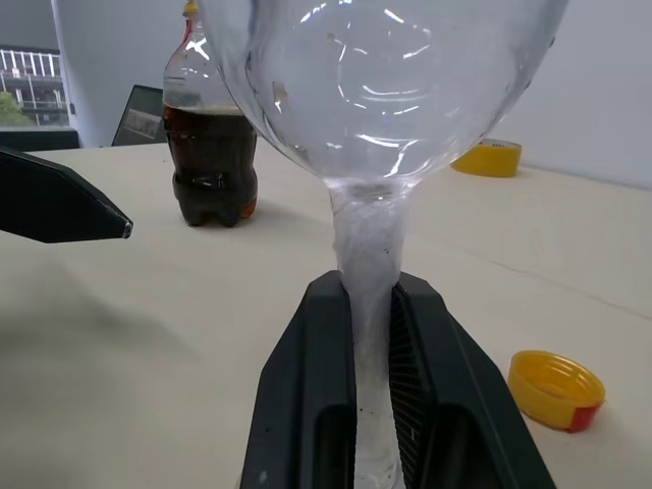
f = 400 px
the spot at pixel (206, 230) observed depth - 12 inches.
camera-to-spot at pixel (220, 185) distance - 11 inches.
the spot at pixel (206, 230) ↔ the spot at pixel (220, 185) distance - 2 inches.
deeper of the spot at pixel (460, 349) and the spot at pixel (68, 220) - The spot at pixel (68, 220).
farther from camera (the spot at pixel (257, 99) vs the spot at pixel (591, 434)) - The spot at pixel (591, 434).
